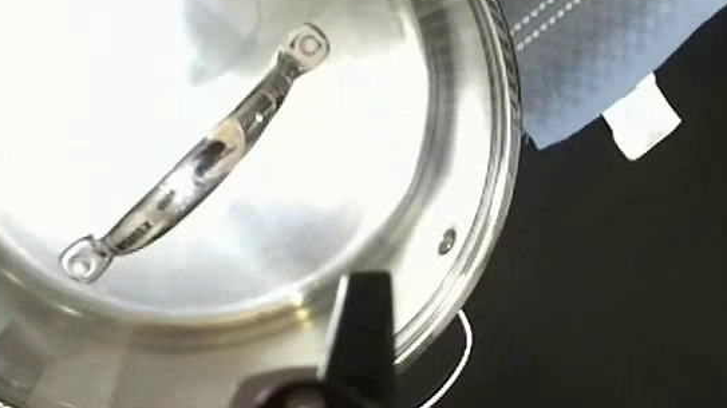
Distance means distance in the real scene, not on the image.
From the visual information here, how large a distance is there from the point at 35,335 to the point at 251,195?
11.6cm

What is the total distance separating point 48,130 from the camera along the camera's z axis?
1.552 ft

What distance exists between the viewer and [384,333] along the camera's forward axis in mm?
134

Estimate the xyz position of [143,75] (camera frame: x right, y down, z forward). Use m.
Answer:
(-0.101, -0.060, 0.475)

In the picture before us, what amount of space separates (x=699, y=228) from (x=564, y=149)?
0.096 meters

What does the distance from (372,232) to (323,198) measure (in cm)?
3.0

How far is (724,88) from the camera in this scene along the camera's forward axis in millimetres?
518

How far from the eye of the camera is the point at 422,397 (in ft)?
1.753

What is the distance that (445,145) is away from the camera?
0.466m

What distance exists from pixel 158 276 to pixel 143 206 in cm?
17.2

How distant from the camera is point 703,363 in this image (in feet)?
1.834

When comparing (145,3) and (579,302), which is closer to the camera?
(145,3)

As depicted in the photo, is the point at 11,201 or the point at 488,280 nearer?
the point at 11,201

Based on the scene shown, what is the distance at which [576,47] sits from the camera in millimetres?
493

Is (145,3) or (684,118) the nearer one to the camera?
(145,3)

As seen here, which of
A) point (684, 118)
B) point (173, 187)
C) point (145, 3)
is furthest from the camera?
point (684, 118)

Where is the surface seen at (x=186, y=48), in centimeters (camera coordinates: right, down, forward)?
(-8.1, -7.3, 47.5)

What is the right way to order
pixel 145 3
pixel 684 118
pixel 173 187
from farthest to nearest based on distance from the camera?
pixel 684 118, pixel 145 3, pixel 173 187

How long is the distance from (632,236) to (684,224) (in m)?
0.032

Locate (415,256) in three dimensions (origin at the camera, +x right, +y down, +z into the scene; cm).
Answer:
(2.5, 2.4, 45.7)

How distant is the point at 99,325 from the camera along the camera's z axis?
491mm

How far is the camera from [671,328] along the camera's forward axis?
550 millimetres

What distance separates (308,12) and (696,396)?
1.037 feet
